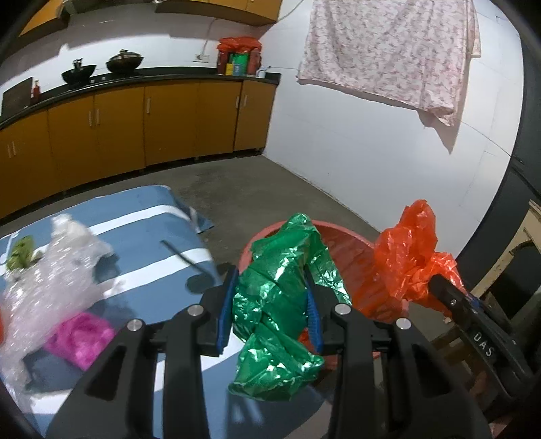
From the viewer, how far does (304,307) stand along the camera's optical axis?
10.3 cm

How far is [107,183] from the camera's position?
120.7cm

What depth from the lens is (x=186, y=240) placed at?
0.957 ft

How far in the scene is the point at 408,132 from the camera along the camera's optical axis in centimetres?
95.5

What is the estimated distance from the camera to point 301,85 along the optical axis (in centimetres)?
142.3

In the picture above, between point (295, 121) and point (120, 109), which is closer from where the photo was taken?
point (120, 109)

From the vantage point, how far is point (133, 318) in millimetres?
178

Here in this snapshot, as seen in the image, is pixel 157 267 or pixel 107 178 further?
pixel 107 178

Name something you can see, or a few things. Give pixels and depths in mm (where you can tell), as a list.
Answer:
- magenta wad (81, 338)
- crumpled green foil bag (281, 304): 96 mm
- red basin (342, 236): 397 mm
- blue-and-white striped cloth (142, 216): 313 mm
- orange bag (409, 257): 150 mm
- small green scrap (22, 252)

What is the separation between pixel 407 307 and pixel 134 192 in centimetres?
54.8

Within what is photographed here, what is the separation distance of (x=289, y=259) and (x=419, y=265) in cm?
13.2

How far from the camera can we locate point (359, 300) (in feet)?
1.246

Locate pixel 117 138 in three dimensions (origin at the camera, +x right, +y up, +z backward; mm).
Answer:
(-1051, 576, -1067)

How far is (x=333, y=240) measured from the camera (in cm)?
40.7

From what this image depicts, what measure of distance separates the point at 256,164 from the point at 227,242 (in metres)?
1.047

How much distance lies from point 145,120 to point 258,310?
60.90 inches

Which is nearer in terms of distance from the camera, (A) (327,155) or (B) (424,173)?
(B) (424,173)

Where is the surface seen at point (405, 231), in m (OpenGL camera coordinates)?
(0.119, -0.009, -0.155)
